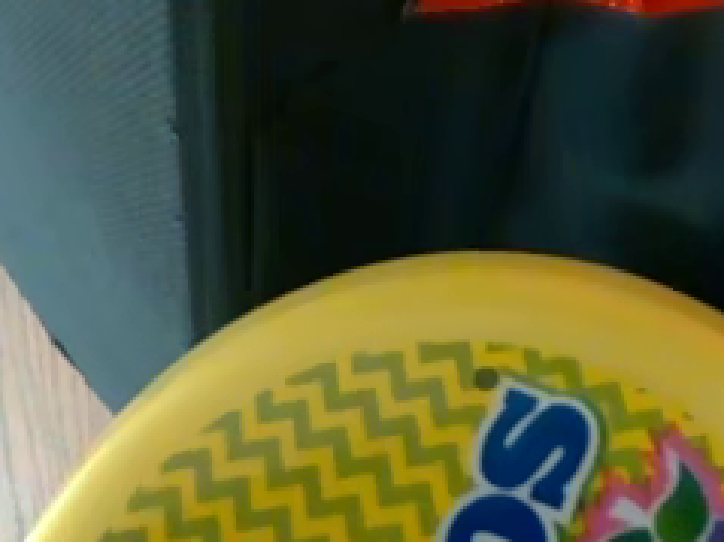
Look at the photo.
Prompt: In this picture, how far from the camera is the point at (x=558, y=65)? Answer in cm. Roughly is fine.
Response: approximately 15 centimeters

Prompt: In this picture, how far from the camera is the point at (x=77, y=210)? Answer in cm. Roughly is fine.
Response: approximately 13 centimeters

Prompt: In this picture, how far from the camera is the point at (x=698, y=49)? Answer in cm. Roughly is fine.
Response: approximately 13 centimeters

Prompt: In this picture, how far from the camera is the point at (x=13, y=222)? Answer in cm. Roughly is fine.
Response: approximately 16 centimeters

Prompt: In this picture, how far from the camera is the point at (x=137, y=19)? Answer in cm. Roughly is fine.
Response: approximately 10 centimeters

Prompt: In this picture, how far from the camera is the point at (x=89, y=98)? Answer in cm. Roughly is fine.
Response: approximately 11 centimeters

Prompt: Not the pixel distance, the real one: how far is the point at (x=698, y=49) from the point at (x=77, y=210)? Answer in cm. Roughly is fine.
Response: approximately 9 centimeters

